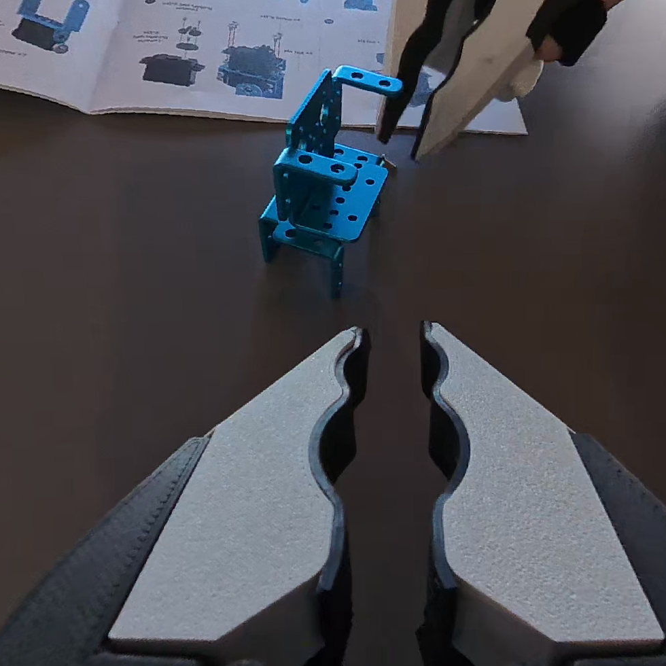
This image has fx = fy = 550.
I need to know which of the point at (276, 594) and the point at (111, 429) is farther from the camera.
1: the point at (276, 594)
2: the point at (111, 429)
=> 2
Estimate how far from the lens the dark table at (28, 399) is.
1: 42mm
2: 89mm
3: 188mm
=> 3
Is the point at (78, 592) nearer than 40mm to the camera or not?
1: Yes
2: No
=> 2
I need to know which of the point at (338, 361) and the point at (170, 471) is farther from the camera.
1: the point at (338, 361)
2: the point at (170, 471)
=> 1
